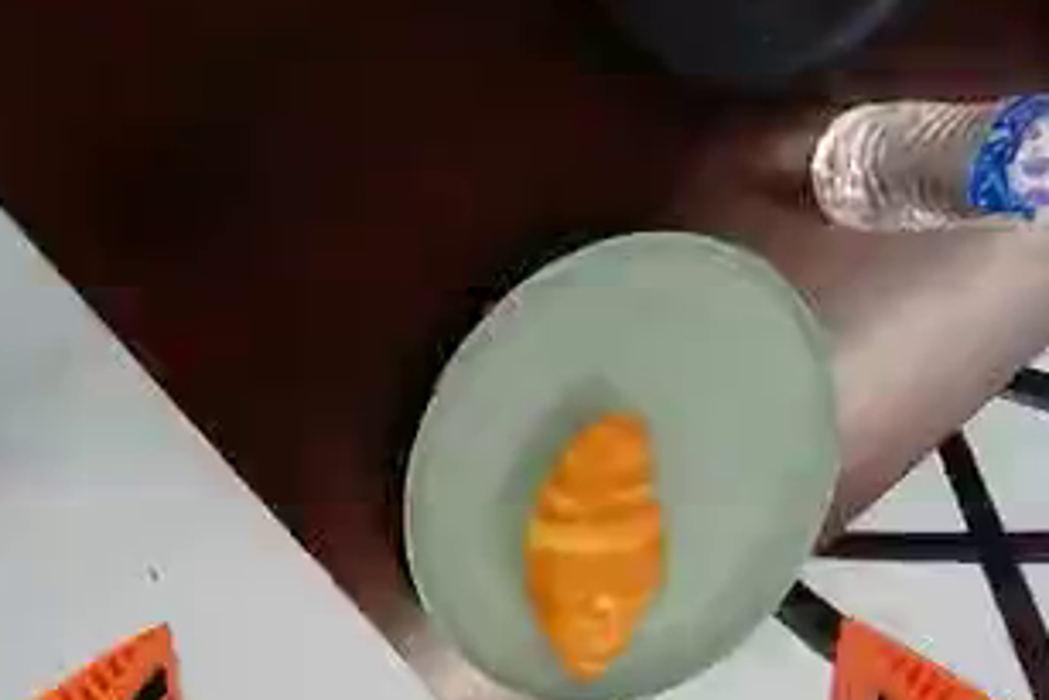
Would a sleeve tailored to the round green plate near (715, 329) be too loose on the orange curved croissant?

yes

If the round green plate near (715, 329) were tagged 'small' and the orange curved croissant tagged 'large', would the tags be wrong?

yes

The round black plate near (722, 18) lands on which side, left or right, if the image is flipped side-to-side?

left

